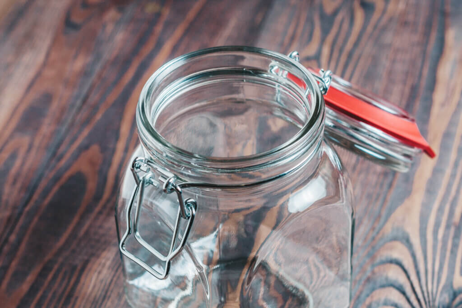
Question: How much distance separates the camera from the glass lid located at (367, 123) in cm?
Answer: 42.6 centimeters

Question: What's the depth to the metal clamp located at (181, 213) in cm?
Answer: 38.7 centimeters

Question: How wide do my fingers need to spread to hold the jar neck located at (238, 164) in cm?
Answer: 8.9 centimeters

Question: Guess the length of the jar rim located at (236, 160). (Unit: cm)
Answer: 9.0 centimeters

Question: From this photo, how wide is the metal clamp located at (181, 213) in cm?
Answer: 3.4 centimeters

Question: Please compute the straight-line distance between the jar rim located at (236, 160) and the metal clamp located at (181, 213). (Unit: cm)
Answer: 4.4 centimeters

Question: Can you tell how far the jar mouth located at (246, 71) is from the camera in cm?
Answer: 44.3 centimeters

